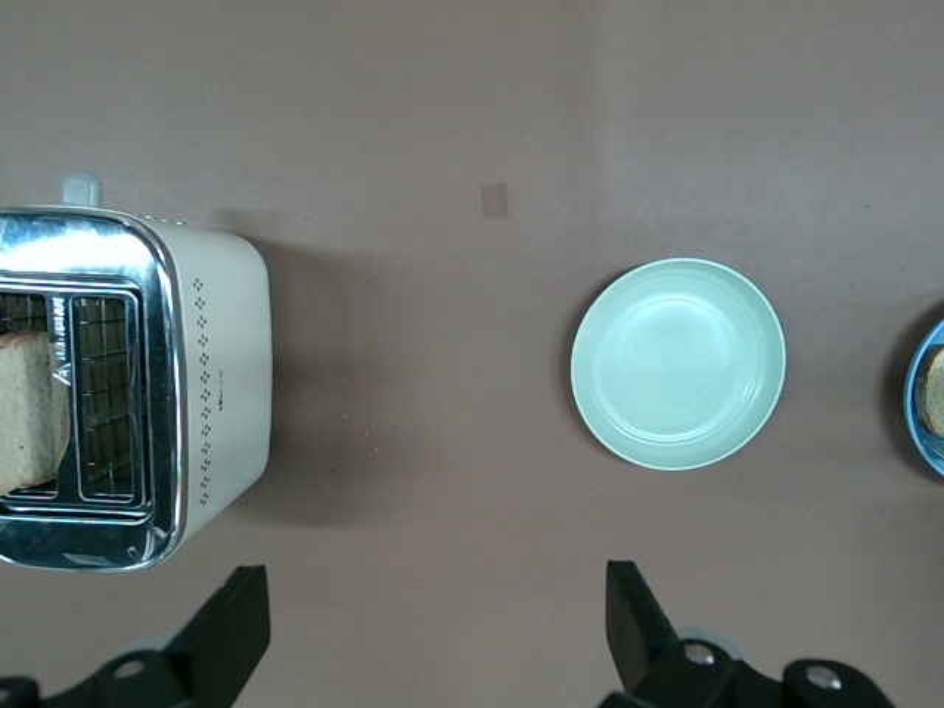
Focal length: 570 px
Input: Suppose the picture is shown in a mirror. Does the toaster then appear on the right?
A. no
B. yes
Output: B.
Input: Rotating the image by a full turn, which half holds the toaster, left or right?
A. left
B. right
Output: A.
